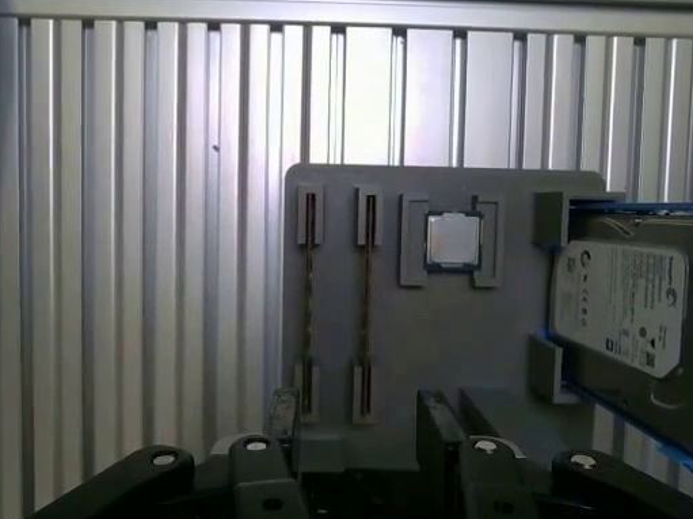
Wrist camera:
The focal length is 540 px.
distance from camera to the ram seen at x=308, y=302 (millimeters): 342
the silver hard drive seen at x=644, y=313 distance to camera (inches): 9.9
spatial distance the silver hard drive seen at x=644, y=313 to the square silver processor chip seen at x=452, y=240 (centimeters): 11.3
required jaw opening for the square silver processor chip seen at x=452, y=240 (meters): 0.033
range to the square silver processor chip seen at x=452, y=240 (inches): 13.1
